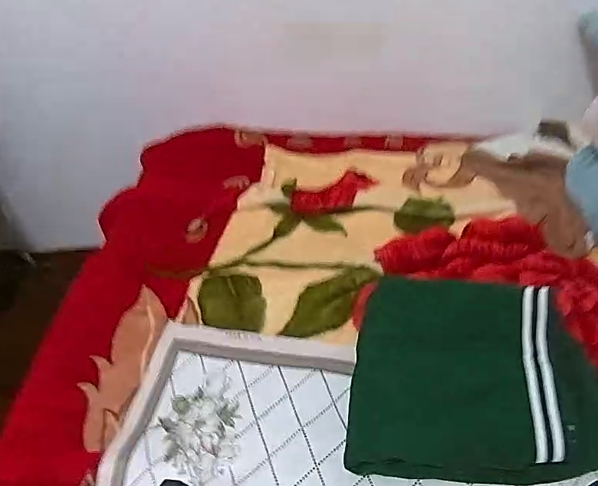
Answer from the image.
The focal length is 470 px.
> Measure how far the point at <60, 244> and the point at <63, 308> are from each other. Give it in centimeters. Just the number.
94.3
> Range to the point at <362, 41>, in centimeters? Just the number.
97.8
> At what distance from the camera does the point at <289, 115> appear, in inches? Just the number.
45.0
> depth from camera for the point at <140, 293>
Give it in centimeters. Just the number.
80.4
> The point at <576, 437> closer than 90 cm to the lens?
yep
